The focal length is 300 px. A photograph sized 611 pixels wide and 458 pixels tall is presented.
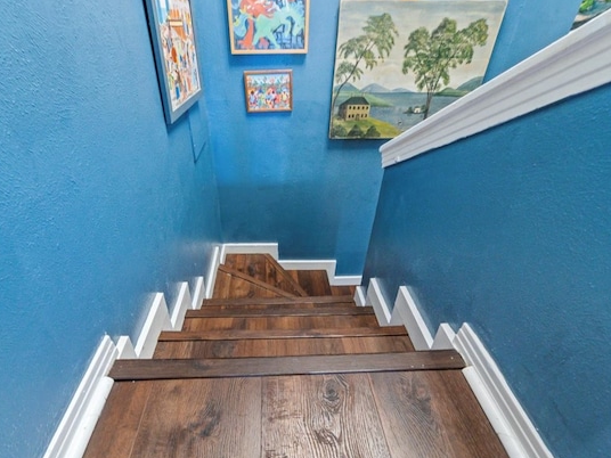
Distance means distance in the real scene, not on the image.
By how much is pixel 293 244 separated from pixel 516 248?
2385mm

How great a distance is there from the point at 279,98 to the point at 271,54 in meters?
0.30

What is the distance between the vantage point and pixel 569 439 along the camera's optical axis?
2.12ft

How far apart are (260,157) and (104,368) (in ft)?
6.66

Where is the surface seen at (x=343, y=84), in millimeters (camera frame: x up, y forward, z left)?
(1057, 2225, -269)

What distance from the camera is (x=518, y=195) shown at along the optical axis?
0.77 meters

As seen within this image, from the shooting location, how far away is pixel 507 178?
809 millimetres

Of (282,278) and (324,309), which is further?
(282,278)

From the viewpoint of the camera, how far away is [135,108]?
97cm

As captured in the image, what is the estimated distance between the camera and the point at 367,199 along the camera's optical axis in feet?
9.38

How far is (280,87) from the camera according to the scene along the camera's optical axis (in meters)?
2.22

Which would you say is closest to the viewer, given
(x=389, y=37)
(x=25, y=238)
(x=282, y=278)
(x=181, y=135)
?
(x=25, y=238)

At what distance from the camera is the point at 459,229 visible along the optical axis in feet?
3.38

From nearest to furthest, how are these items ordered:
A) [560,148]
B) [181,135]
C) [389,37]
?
[560,148]
[181,135]
[389,37]

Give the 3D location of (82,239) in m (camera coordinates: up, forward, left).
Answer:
(-0.02, 0.67, 0.52)

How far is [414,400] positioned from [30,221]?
0.97 metres

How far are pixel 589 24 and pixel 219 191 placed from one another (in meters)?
2.48

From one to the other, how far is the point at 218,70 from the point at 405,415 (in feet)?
7.38

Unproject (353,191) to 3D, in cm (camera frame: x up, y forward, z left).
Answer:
(34, 280, -43)

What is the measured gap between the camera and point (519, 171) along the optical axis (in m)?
0.77

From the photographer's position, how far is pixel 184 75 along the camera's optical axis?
58.5 inches

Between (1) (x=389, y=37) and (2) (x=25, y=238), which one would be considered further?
(1) (x=389, y=37)

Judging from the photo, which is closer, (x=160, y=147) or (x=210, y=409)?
(x=210, y=409)
